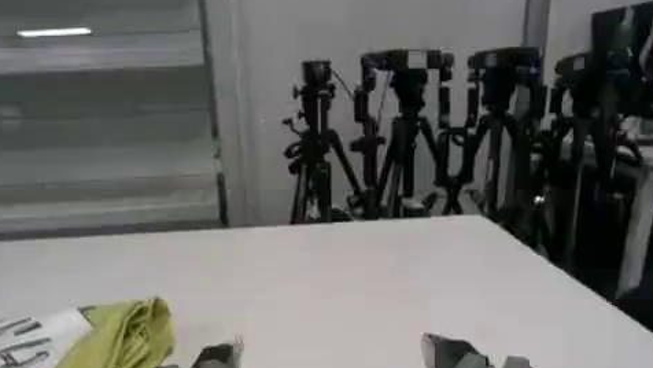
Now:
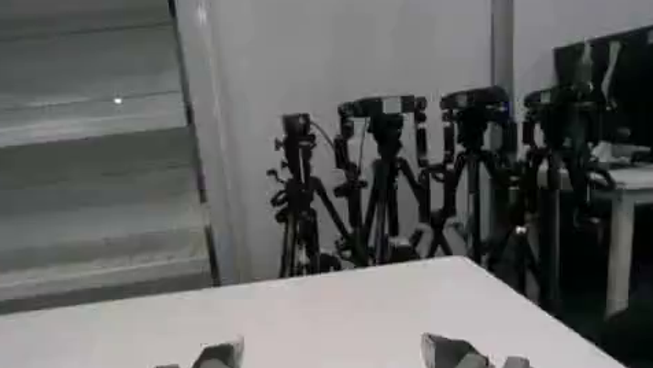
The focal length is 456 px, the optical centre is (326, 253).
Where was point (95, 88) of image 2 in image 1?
[111, 21]
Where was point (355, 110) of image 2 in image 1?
[379, 62]
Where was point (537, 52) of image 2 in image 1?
[574, 16]
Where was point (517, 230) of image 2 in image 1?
[536, 199]
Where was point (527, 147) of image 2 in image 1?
[553, 117]
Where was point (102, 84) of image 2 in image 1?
[118, 17]
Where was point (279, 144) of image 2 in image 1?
[297, 93]
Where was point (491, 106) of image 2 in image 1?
[521, 67]
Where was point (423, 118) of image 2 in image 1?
[448, 76]
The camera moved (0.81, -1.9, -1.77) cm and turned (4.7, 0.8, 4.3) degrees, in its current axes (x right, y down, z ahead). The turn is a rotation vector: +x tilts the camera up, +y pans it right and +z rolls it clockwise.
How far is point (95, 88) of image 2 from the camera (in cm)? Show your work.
Match in image 1: (111, 21)
Lens distortion: small
Corrected for the turn = (111, 21) rotated by (-4.7, -0.8, -4.3) degrees = (96, 81)
Disparity in y = 81 − 88 = -7 px, too small to triangulate
Depth ≈ 142.0 cm
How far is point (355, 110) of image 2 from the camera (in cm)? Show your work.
Match in image 1: (379, 62)
Lens distortion: small
Corrected for the turn = (379, 62) rotated by (-4.7, -0.8, -4.3) degrees = (358, 102)
Disparity in y = 102 − 110 = -8 px, too small to triangulate
Depth ≈ 128.4 cm
